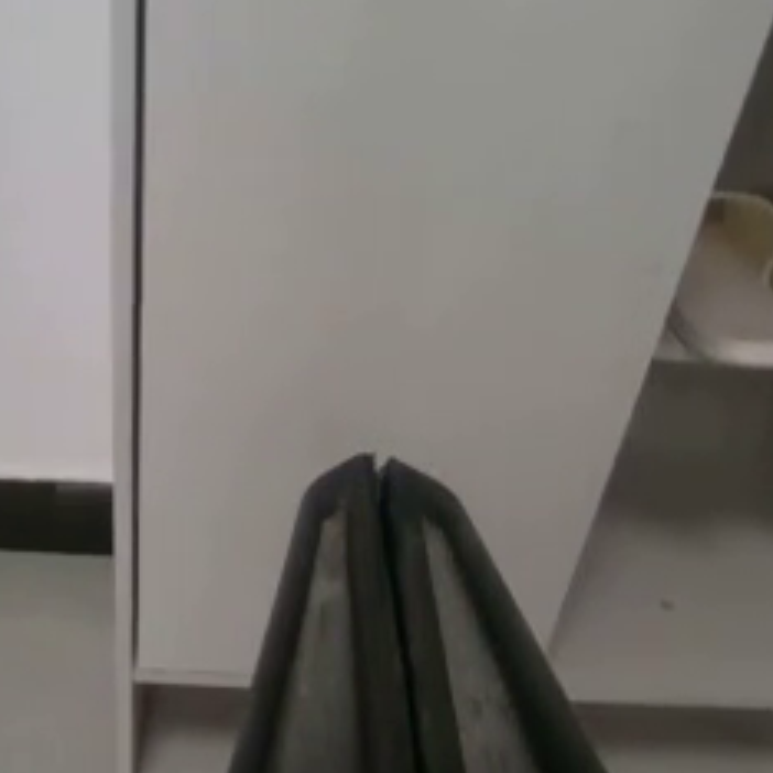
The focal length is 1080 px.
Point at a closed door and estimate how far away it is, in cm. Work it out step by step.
Position in the image: (431, 265)
Endpoints: (136, 291), (661, 321)
Span in pixels = √((661 - 136)² + (321 - 291)²) = 526 px
Real span ≈ 21.4 cm
Distance = focal length × real span / span in pixels = 1080 × 21.4 / 526 = 43.9 cm
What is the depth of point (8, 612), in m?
0.76
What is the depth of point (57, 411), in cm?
74.4
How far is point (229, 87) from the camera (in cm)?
37.0
